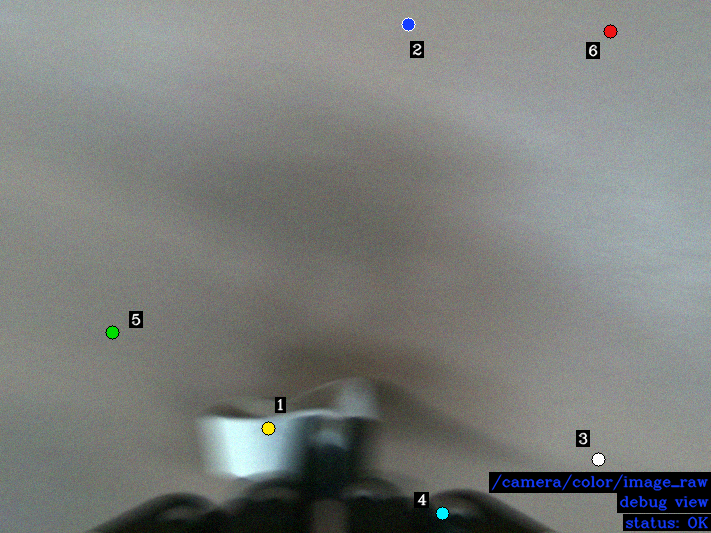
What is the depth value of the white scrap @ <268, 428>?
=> The depth is 6.5 inches.
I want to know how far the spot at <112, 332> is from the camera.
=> Roughly 7.8 inches.
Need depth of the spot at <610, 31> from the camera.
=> The depth is 6.1 inches.
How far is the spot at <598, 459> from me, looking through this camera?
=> 6.7 inches, roughly.
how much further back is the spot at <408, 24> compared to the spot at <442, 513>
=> Looks like 2.2 inches.
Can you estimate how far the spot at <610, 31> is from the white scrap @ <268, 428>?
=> The distance is about 6.0 inches.
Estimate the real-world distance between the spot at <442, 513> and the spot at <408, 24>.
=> It's about 5.3 inches.
